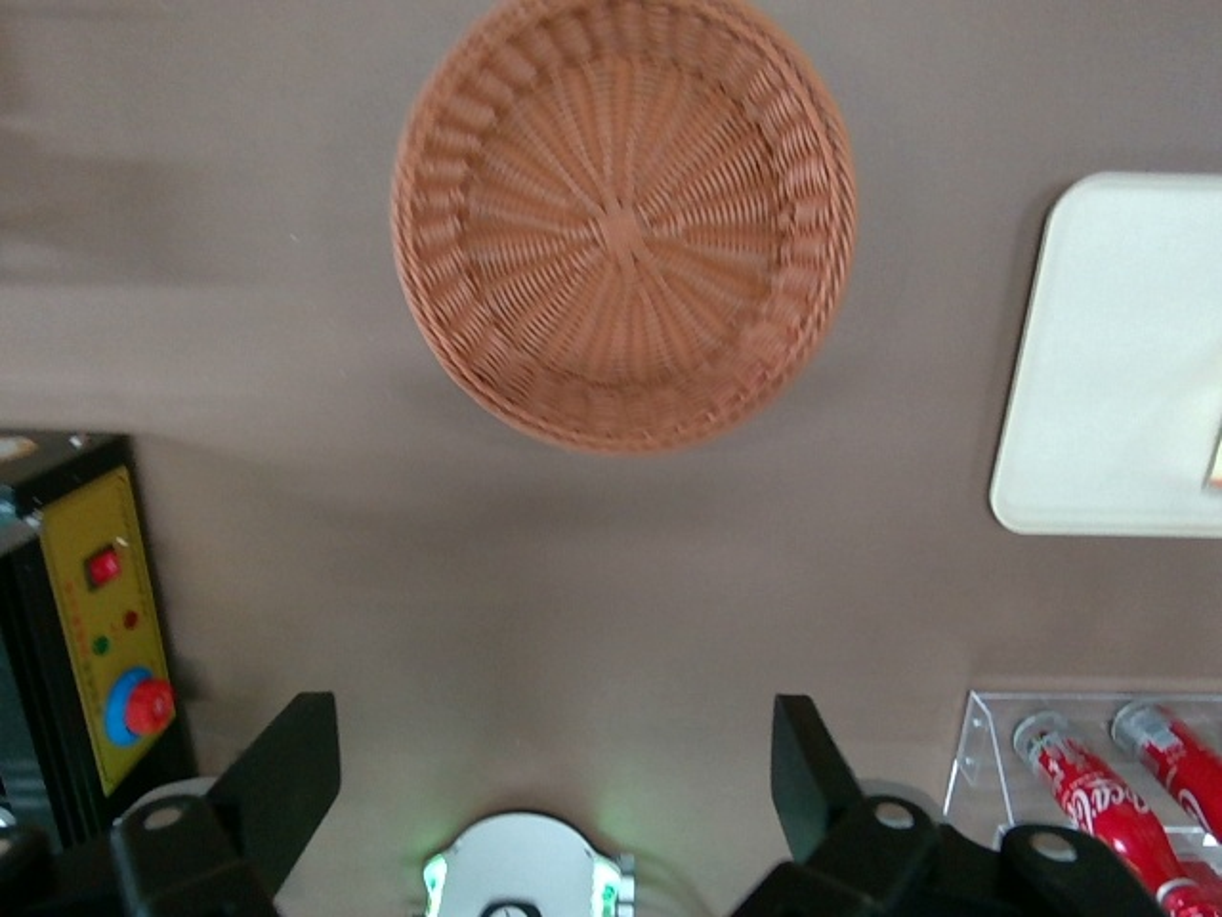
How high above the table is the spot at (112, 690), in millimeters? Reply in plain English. Its height is 87 mm.
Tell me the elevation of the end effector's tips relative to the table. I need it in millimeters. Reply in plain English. The tips are 410 mm up.
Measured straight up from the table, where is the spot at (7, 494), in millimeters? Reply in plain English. It's 124 mm up.
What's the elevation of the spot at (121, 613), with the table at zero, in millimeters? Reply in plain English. It's 60 mm up.
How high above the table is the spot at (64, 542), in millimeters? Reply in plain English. Its height is 97 mm.
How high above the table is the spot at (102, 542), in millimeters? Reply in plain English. It's 63 mm up.
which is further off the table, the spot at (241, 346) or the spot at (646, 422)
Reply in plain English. The spot at (646, 422) is higher.
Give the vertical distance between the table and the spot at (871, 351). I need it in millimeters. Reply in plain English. It's 0 mm up.
